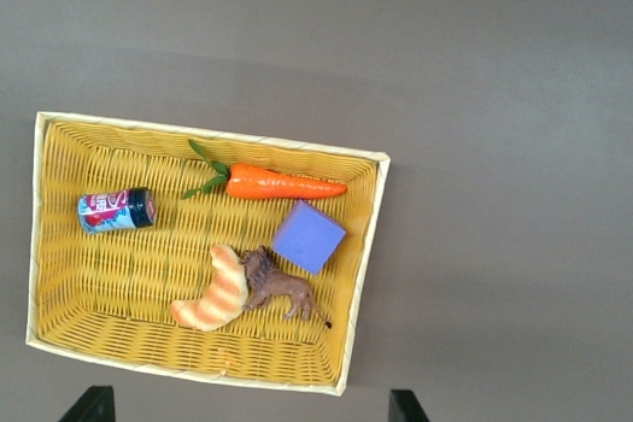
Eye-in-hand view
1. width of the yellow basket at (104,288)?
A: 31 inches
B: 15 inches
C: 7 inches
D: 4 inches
B: 15 inches
